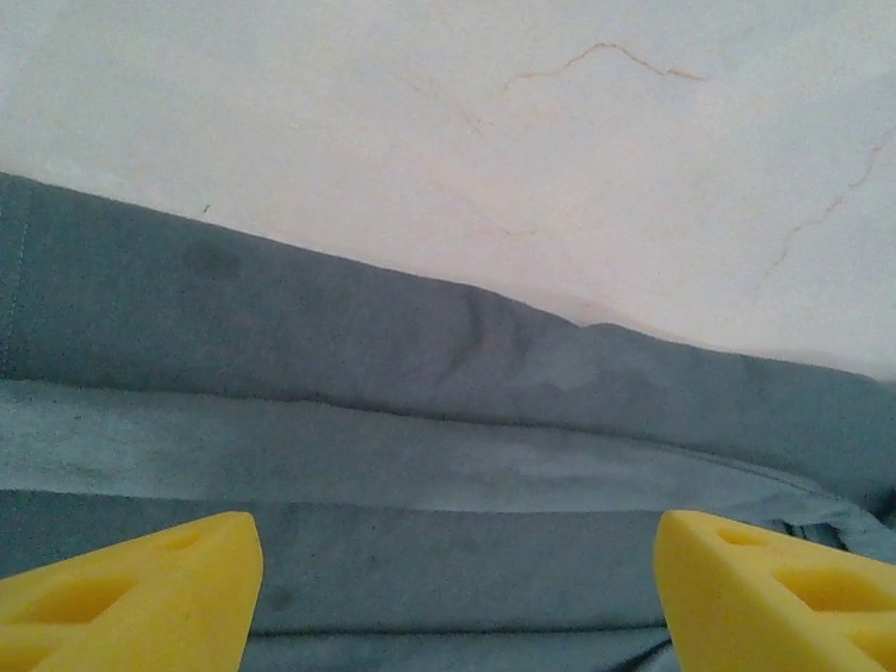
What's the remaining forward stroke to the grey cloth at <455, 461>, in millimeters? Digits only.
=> 106
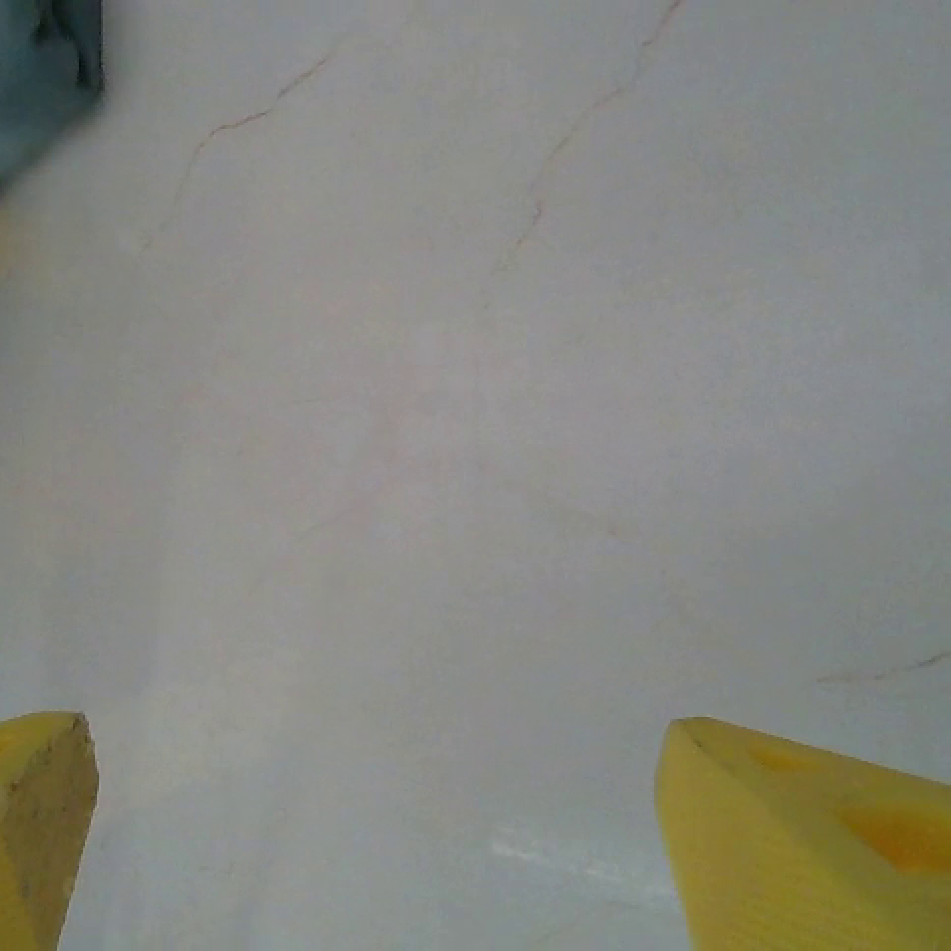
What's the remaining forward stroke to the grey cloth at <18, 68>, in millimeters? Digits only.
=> 312
